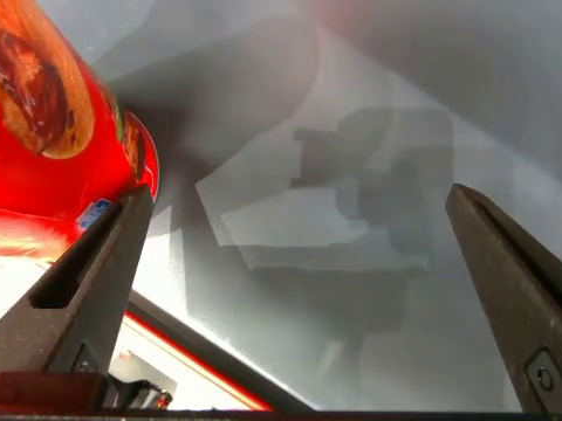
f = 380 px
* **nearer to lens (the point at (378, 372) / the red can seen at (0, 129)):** the red can seen at (0, 129)
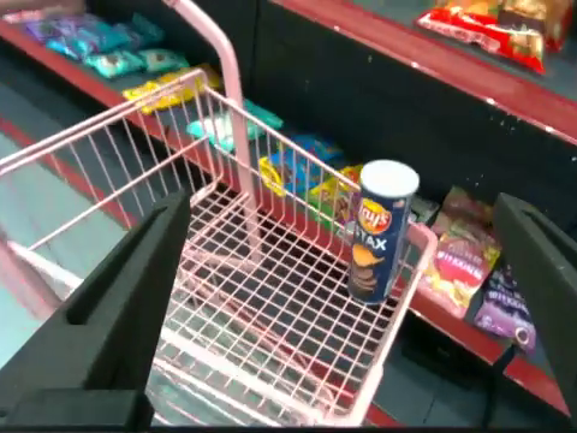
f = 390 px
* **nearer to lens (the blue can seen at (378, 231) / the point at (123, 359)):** the point at (123, 359)
